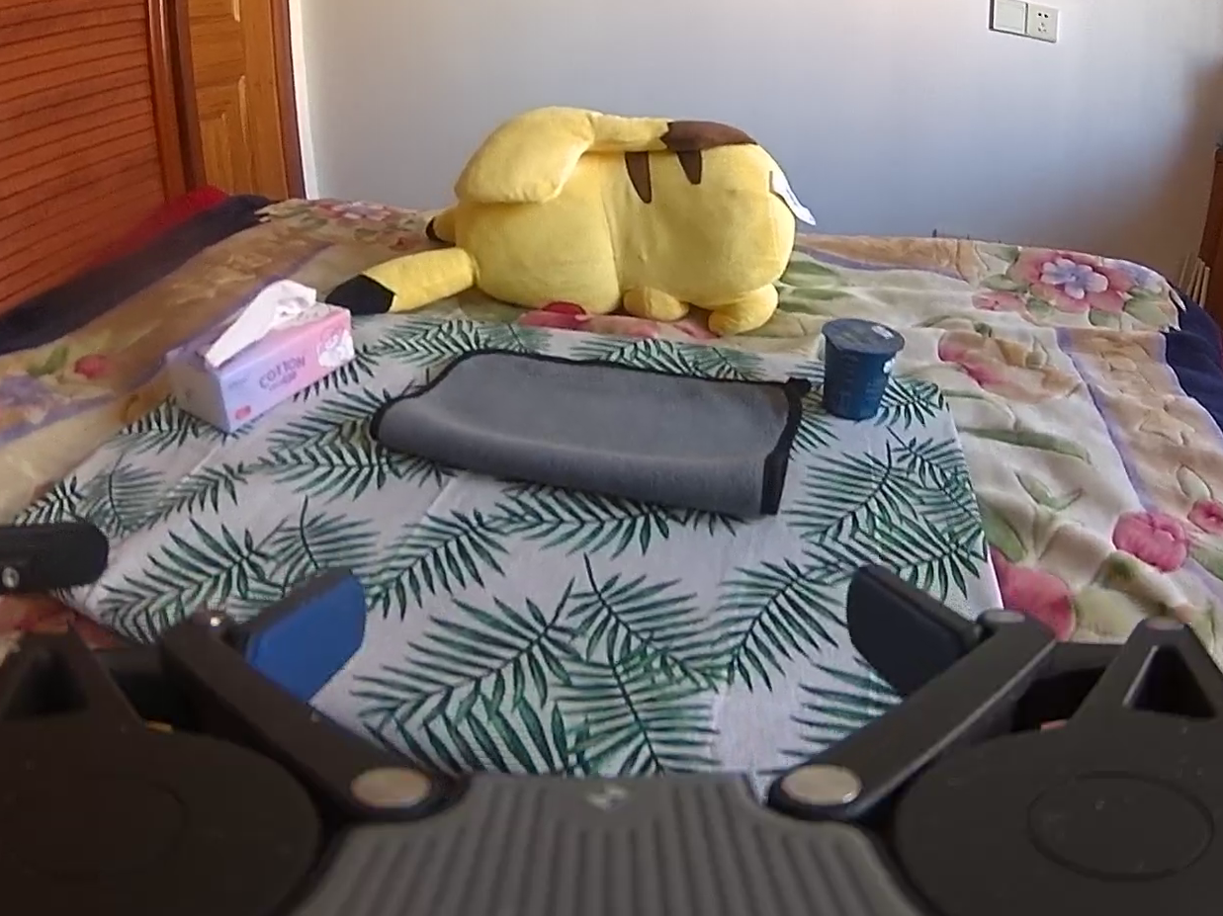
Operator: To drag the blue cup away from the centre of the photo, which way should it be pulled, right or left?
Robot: right
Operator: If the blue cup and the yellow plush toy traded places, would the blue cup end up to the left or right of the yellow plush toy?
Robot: left
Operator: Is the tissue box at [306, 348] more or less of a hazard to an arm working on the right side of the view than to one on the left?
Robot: less
